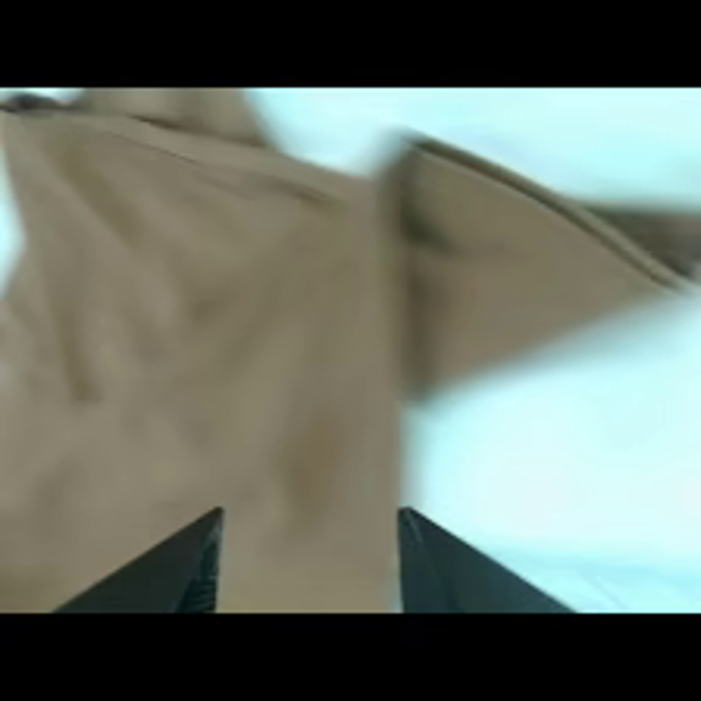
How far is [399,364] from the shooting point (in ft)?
1.027

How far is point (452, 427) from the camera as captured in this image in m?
0.311

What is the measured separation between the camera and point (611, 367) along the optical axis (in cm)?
26.5

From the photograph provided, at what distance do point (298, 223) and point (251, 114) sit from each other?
5.5 cm

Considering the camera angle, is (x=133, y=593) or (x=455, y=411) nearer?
(x=133, y=593)

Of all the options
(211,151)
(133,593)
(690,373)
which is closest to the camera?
(133,593)

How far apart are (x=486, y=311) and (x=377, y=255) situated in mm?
53

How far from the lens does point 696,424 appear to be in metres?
0.254

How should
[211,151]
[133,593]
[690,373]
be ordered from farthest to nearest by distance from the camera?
[211,151] > [690,373] > [133,593]

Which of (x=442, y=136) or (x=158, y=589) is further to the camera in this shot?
(x=442, y=136)

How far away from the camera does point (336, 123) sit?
12.07 inches

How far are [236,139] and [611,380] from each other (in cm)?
19.9

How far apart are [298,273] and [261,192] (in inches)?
1.68

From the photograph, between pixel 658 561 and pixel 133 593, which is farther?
pixel 658 561

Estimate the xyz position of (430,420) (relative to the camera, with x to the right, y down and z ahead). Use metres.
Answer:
(0.056, 0.014, 0.317)

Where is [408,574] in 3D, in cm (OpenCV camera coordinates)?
(2.6, 4.7, 18.2)

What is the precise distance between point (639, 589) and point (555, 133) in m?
0.176

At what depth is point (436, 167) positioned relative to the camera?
0.285 metres

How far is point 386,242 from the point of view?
303 mm

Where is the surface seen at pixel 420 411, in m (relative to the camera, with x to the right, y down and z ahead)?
(0.052, 0.010, 0.319)

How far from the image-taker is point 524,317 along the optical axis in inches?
10.98

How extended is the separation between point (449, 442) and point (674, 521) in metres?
0.091

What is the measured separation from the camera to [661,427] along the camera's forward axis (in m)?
0.260
